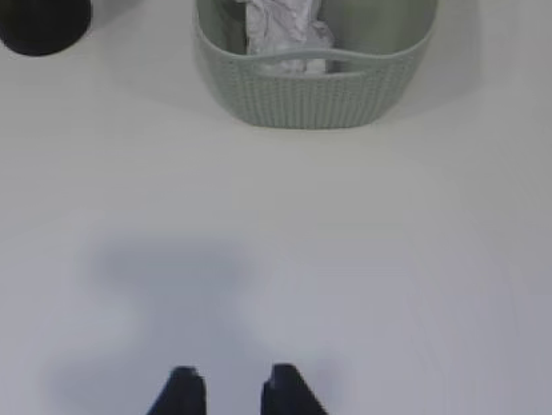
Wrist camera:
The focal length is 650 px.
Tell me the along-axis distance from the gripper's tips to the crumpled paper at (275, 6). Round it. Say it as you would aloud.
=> thirty-eight centimetres
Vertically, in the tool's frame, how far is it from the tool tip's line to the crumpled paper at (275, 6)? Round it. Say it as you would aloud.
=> four centimetres up
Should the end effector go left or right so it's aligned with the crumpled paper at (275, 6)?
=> right
